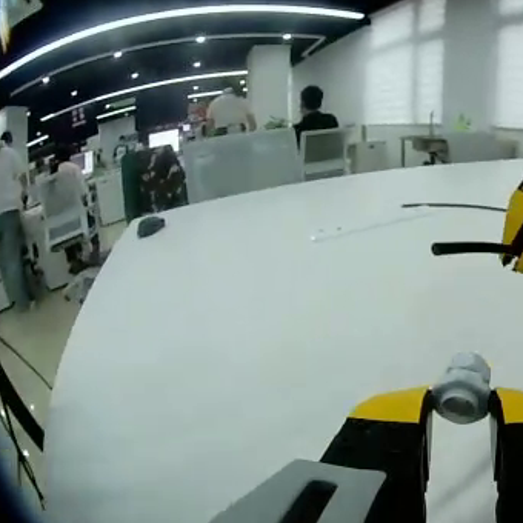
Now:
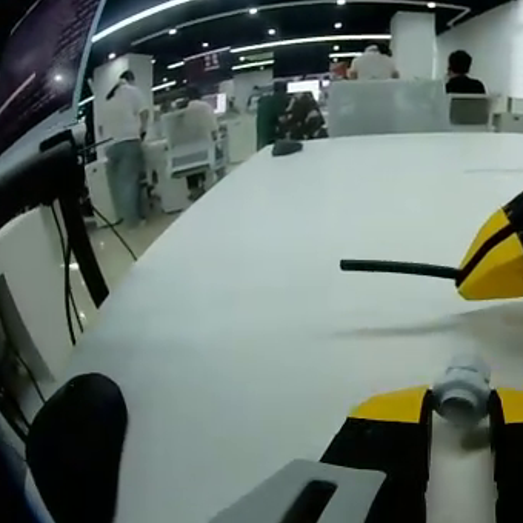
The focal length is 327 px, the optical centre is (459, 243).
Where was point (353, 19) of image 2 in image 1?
[212, 56]
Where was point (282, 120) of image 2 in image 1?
[145, 179]
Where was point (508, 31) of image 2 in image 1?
[361, 58]
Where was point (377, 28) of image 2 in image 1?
[235, 64]
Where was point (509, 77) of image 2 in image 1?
[363, 106]
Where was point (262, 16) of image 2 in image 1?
[128, 58]
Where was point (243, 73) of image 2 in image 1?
[109, 121]
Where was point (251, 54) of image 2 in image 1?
[116, 100]
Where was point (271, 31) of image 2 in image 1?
[135, 75]
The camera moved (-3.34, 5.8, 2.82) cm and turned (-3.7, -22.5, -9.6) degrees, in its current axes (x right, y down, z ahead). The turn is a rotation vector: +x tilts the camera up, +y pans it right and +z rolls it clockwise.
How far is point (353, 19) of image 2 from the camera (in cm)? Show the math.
Match in image 1: (212, 56)
Lens distortion: too large to triangulate
Depth ≈ 528.9 cm
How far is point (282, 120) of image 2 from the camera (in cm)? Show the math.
Match in image 1: (145, 179)
Lens distortion: too large to triangulate
Depth ≈ 215.8 cm
